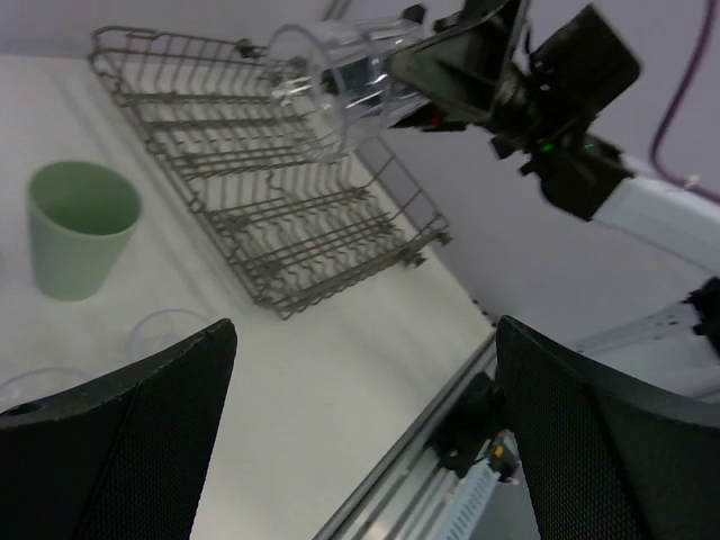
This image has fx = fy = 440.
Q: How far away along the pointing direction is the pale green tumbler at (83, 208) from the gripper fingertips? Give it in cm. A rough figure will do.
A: 23 cm
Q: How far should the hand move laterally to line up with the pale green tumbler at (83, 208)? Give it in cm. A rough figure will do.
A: left 27 cm
